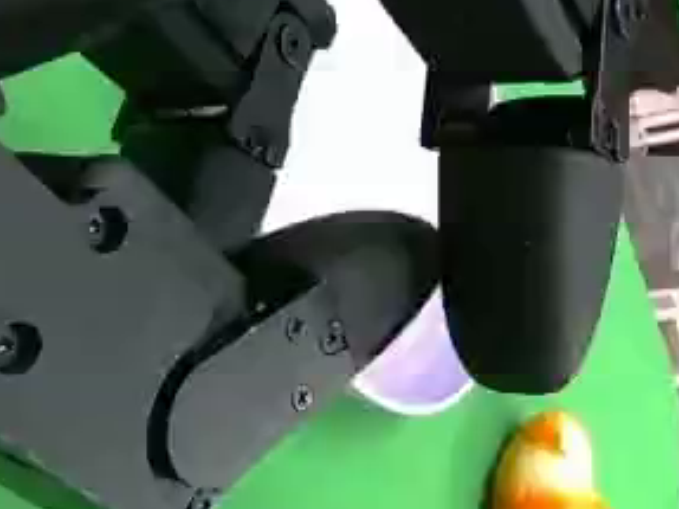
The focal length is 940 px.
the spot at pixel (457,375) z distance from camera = 33 centimetres
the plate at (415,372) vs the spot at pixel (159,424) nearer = The spot at pixel (159,424)
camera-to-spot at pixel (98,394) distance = 9 centimetres
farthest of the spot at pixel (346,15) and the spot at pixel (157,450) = The spot at pixel (346,15)
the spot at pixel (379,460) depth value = 32 centimetres
